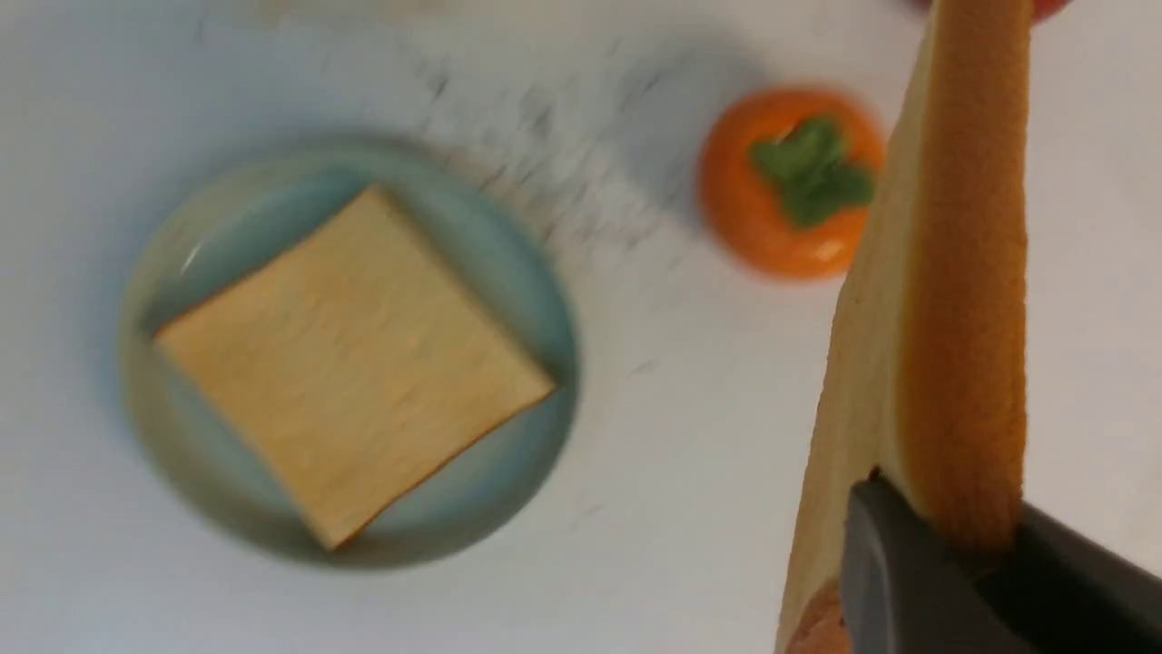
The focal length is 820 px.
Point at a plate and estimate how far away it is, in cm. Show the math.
Pixel: (251, 214)
Endpoints: (134, 424), (563, 295)
Apparent size = sqrt((563 - 134)**2 + (424 - 295)**2) = 448 px
Actual size ~ 18.5 cm
Depth = focal length * actual size / apparent size = 820 * 18.5 / 448 = 33.9 cm
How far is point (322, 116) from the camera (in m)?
0.366
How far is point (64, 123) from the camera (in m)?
0.358
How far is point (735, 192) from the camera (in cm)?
32.7
